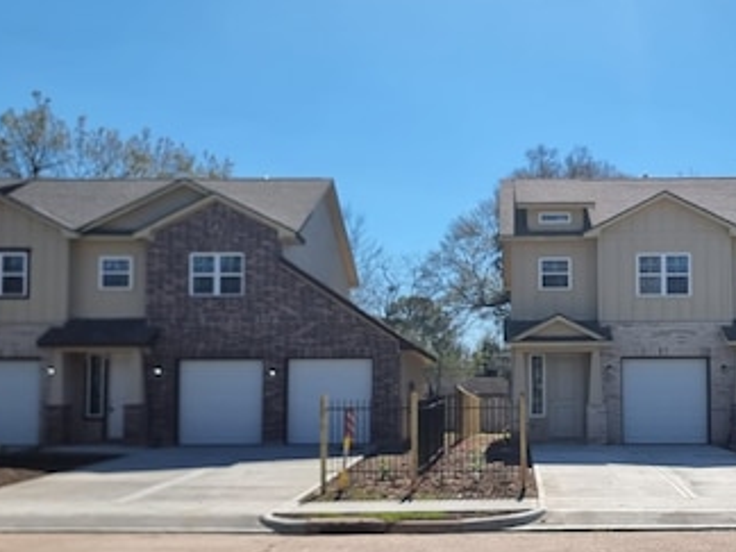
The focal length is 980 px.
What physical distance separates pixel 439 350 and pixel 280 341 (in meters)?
25.3

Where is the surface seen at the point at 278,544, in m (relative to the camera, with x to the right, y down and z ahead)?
(-1.12, 3.35, 12.20)

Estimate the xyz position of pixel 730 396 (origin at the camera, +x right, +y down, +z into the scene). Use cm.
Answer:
(986, 325, 2569)

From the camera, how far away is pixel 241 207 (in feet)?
91.3

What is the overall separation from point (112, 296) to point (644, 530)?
63.7 feet

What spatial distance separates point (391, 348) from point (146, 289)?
7.14 meters

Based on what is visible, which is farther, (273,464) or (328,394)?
(328,394)

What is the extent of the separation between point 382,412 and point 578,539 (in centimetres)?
1458

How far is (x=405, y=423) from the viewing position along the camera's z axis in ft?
87.1

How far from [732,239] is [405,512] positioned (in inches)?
660

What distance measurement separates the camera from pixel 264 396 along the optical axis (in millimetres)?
26780

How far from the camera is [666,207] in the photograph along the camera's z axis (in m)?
27.1

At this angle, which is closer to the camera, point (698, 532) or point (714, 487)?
point (698, 532)

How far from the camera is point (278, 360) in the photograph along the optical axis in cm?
2687

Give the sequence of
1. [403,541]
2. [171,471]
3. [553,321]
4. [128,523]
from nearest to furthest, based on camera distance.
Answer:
[403,541]
[128,523]
[171,471]
[553,321]

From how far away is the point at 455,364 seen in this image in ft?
175

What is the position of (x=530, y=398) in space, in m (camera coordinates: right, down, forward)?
(4.57, 3.45, 27.13)

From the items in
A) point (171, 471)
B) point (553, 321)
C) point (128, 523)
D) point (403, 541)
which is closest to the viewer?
point (403, 541)

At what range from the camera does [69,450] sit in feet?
83.3

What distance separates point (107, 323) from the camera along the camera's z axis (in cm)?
2805

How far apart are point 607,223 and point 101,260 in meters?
14.3

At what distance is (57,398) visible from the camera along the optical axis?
27.4 m

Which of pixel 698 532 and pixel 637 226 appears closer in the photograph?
pixel 698 532
